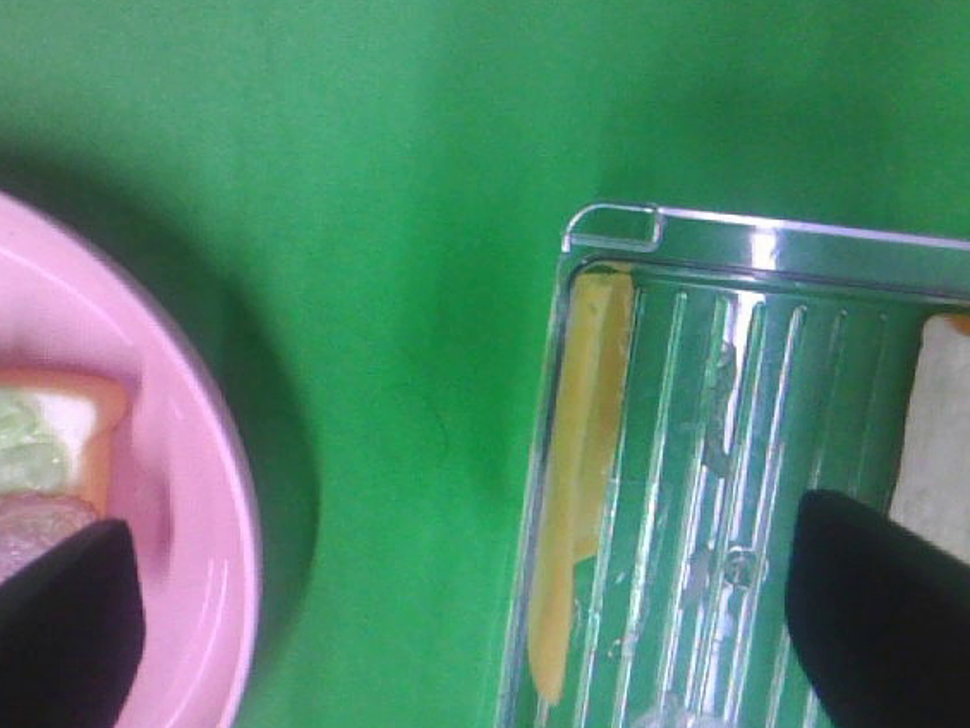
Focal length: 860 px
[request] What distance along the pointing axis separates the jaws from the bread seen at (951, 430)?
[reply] 9.0 cm
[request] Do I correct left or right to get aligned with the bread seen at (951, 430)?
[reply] Right
